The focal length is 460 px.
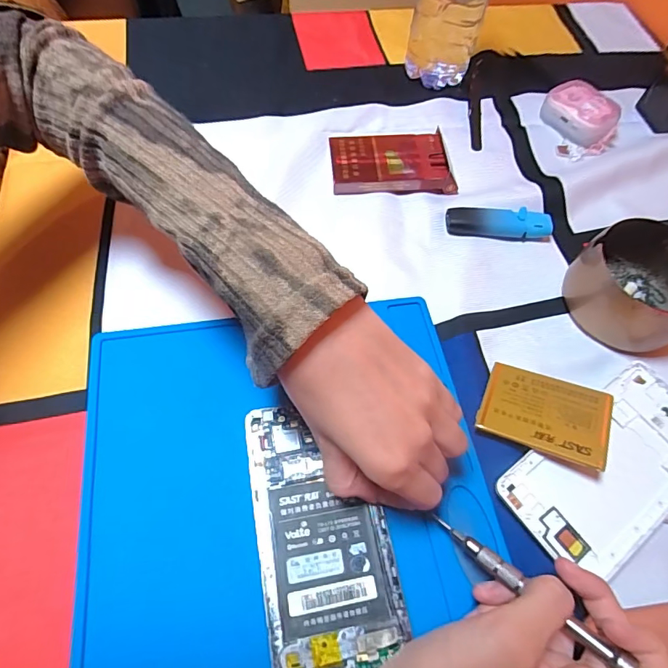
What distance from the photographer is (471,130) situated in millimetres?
439

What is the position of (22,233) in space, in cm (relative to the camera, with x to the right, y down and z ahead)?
(-23.4, -7.6, 34.5)

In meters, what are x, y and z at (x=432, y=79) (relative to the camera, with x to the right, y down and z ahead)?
(0.100, -0.259, 0.466)

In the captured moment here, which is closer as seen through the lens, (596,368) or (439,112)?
(596,368)

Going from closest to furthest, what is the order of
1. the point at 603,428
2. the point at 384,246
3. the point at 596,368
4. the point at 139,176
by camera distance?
the point at 139,176 → the point at 603,428 → the point at 596,368 → the point at 384,246

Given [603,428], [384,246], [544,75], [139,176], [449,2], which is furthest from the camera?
[544,75]

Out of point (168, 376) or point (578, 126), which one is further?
point (578, 126)

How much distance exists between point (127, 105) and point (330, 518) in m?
0.245

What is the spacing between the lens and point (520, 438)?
27.7cm

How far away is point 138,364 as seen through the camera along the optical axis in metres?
0.298

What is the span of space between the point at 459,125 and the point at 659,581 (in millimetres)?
389

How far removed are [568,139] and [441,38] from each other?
0.155 meters

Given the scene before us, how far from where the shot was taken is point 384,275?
1.131ft

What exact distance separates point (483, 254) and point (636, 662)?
0.264 m

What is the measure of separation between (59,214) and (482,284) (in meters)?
0.331

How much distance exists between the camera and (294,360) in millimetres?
205

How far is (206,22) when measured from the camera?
49.0cm

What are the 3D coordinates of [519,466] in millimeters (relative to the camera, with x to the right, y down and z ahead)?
(110, 79, 272)

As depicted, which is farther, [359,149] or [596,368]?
[359,149]

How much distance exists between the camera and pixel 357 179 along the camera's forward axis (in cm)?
37.5

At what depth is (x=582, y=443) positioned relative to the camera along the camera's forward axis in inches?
10.59

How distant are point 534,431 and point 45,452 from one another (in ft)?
0.947

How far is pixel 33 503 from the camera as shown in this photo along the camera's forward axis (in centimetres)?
25.3
